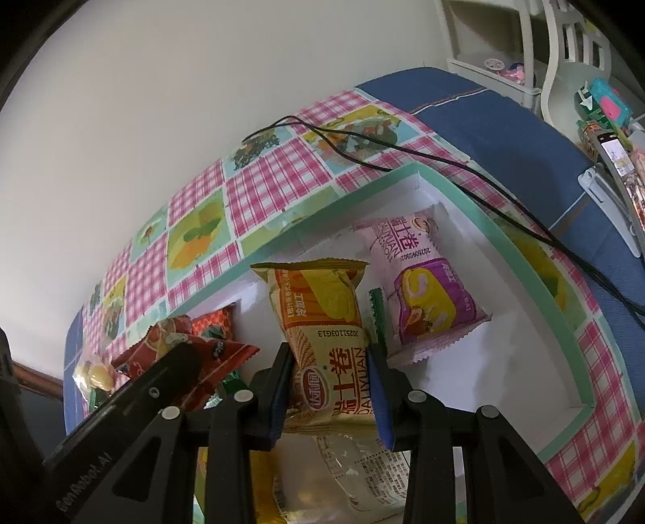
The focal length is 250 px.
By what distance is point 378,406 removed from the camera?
8.6cm

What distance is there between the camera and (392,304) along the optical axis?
0.470 ft

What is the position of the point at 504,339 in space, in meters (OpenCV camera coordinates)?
(0.118, 0.037, 0.132)

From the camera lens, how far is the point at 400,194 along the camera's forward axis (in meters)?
0.200

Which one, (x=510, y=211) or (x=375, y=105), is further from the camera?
(x=375, y=105)

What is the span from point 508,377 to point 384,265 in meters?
0.114

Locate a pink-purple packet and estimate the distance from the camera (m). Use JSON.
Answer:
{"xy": [419, 294], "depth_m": 0.129}

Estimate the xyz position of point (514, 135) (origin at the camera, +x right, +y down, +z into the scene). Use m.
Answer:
(0.224, -0.178, 0.193)

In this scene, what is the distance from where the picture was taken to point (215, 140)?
13.45 inches

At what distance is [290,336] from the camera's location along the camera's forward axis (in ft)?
0.348

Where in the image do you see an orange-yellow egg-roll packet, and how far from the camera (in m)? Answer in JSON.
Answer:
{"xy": [322, 318], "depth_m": 0.112}

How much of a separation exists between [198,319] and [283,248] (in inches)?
4.35

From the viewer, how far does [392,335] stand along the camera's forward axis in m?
0.138

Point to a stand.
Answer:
[610, 207]

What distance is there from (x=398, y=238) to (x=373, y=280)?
45 mm

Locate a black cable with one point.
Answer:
(403, 148)

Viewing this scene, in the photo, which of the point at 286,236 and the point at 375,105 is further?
the point at 375,105

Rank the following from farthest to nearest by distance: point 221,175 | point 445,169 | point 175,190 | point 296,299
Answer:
point 175,190, point 221,175, point 445,169, point 296,299

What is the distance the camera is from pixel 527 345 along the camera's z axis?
12.3 cm

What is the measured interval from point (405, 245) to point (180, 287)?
0.262m

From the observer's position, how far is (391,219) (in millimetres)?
161
